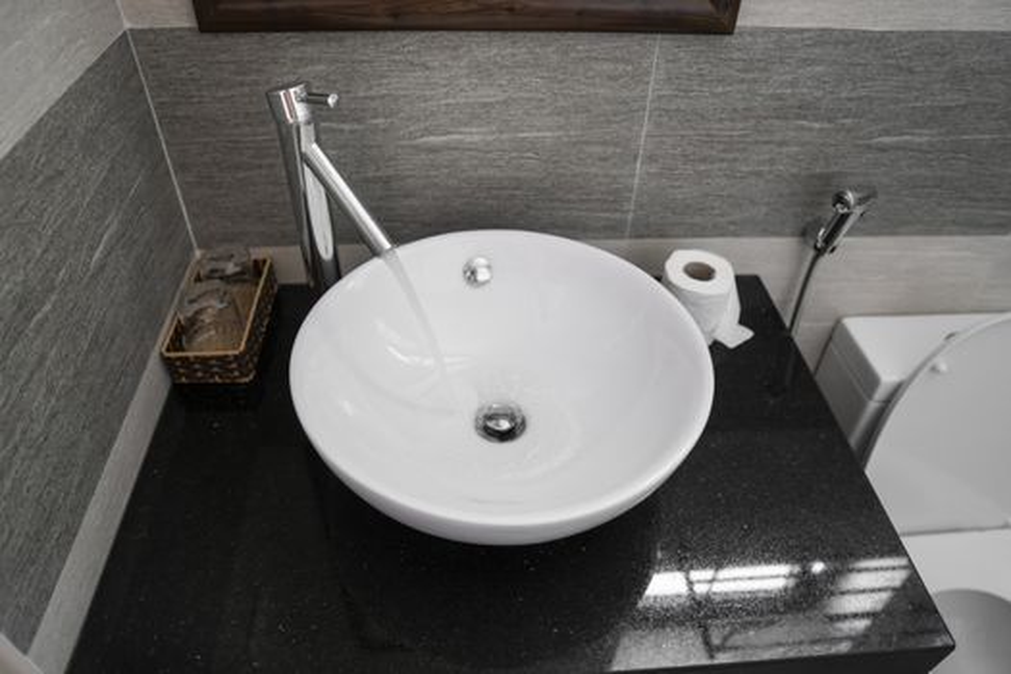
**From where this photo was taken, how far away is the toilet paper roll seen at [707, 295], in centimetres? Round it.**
118cm from the camera.

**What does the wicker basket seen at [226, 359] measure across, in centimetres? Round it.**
About 13cm across.

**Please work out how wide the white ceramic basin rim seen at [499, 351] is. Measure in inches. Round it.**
18in

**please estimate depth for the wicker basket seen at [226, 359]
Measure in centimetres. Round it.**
About 112cm from the camera.

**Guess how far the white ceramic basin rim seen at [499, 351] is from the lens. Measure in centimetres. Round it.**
I'd estimate 119cm.

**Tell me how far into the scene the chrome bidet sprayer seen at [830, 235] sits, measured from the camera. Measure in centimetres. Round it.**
124cm, roughly.

